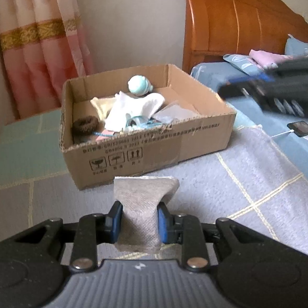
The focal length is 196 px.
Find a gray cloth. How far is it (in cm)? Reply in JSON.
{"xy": [142, 206], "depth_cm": 13.8}
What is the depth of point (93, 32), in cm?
88.2
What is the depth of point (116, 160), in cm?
25.1
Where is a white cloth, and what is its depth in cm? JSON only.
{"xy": [134, 109], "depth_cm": 31.7}
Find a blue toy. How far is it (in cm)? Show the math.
Position in the image: (138, 84)
Edge pixels: (128, 91), (149, 81)
Size in pixels = sqrt((149 - 128)**2 + (91 - 81)**2) = 23 px
True size ~ 5.0 cm
Distance from the camera = focal length * true size / size in pixels = 196 * 5.0 / 23 = 42.6 cm
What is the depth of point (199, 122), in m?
0.25
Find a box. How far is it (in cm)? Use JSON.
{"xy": [142, 151], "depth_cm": 25.5}
